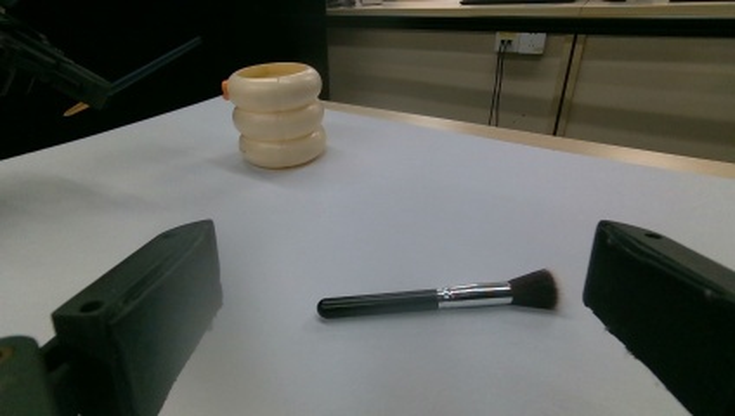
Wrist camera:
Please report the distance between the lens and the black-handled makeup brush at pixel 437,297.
Approx. 0.233 meters
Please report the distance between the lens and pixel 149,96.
Approx. 0.991 meters
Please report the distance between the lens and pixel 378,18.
Approx. 1.240 meters
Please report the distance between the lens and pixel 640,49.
Approx. 1.217 meters
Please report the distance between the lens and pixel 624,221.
Approx. 0.307 meters
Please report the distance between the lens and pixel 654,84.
Approx. 1.239 meters
